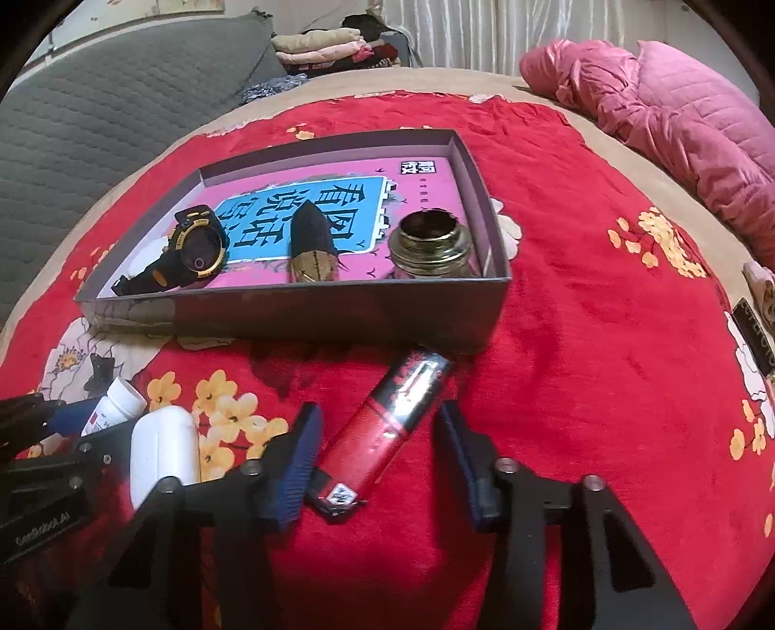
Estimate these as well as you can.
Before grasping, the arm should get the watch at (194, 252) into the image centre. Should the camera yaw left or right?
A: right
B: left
B

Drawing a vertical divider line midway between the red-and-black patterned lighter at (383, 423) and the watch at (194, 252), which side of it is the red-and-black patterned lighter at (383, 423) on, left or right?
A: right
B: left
A

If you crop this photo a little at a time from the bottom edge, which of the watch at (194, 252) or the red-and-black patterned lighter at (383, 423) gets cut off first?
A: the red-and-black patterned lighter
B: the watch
A

